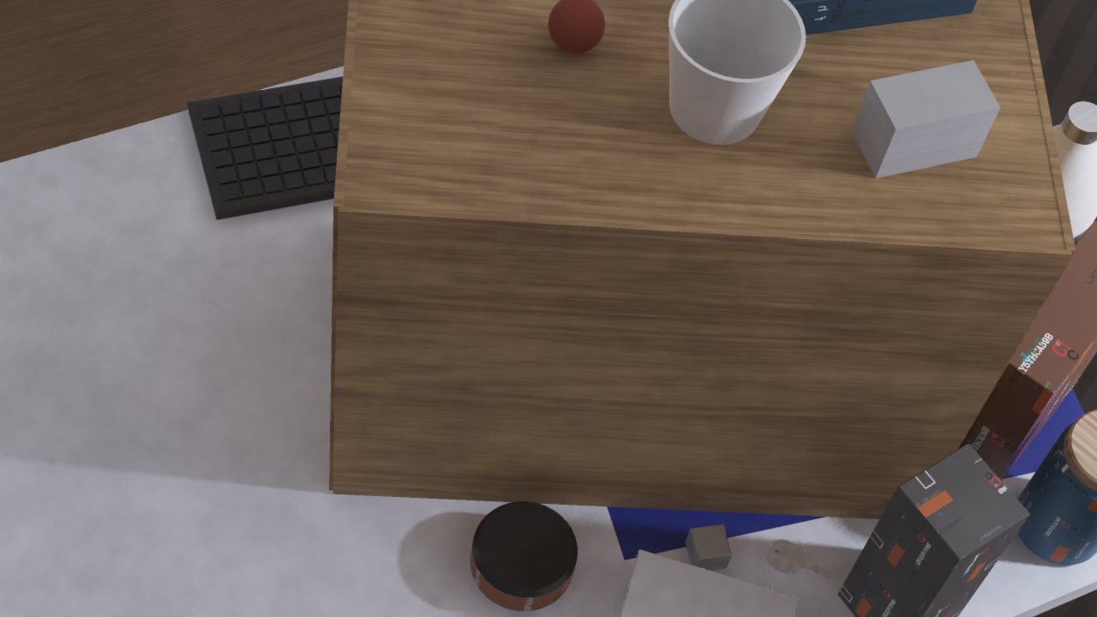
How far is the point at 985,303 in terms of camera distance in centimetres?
131.9

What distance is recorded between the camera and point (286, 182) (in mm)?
1704

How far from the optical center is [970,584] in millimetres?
1471

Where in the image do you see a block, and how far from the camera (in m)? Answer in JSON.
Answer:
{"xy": [709, 548], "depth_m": 1.535}

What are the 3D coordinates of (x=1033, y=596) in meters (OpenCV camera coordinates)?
(0.404, 0.240, 1.574)

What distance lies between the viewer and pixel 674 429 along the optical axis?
146.8 cm

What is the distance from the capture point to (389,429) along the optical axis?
4.815ft

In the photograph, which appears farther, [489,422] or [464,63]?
[489,422]

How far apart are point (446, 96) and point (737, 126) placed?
0.20 m

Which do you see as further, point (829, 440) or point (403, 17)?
point (829, 440)

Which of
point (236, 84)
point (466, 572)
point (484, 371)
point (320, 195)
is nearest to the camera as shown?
point (484, 371)

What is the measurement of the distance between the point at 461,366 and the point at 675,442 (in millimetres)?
201

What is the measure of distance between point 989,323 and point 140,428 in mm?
699

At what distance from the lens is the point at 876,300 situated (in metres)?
1.31

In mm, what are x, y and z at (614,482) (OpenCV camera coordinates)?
(54, 143, 1542)

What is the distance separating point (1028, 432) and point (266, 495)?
0.61 metres

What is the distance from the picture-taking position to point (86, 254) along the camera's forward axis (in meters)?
1.66

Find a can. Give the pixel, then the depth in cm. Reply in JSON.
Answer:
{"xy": [524, 555], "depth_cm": 150.7}

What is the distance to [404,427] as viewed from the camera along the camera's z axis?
146.4cm
